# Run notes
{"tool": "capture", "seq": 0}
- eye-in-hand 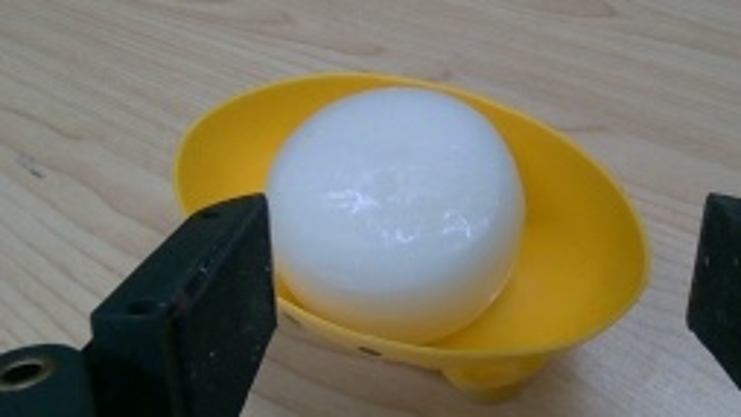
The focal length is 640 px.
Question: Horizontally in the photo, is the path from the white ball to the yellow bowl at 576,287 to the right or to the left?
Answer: right

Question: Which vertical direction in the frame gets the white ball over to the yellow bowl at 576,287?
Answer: down

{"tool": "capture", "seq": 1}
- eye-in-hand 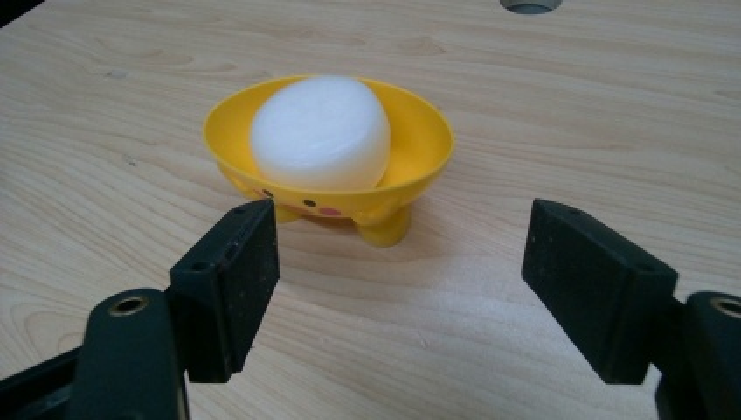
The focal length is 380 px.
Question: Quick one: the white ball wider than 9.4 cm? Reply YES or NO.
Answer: NO

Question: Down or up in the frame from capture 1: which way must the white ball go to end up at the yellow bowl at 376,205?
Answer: down

